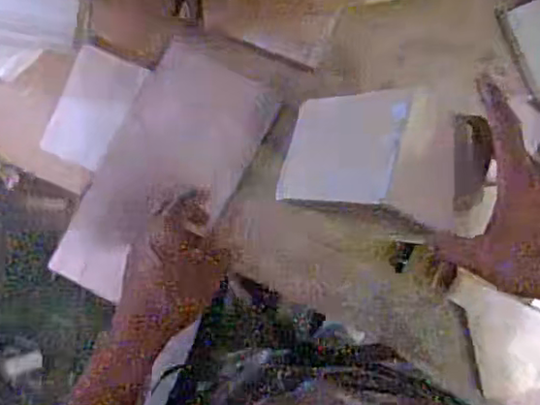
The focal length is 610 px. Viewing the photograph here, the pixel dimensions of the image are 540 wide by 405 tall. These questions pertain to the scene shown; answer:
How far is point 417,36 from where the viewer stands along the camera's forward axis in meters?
0.611

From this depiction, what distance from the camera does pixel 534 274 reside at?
0.431m

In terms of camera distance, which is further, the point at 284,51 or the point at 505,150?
the point at 284,51

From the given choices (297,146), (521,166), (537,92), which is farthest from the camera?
(537,92)

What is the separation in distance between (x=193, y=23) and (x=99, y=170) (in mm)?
173

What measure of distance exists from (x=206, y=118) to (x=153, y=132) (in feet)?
0.179

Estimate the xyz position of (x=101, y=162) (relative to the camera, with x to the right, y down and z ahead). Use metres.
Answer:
(-0.169, -0.040, 0.614)

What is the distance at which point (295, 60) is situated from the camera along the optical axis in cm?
61.5

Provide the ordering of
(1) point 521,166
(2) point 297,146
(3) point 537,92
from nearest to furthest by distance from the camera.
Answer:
(1) point 521,166 → (2) point 297,146 → (3) point 537,92

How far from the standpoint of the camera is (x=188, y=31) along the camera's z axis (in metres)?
0.608

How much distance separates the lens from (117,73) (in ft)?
1.991

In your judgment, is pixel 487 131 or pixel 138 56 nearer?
pixel 487 131

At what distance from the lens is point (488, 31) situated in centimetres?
59.8

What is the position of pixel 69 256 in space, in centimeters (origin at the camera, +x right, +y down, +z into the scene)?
(-19.4, 5.2, 59.2)

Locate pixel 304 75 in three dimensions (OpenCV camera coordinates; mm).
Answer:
(35, -128, 618)

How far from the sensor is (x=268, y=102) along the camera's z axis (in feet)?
2.040

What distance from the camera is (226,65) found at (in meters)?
0.618

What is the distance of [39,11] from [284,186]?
29.1 cm

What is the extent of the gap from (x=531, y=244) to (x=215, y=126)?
326 mm

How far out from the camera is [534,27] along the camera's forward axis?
0.587 meters

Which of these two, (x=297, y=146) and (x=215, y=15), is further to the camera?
(x=215, y=15)

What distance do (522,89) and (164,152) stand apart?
358mm

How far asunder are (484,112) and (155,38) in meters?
0.324
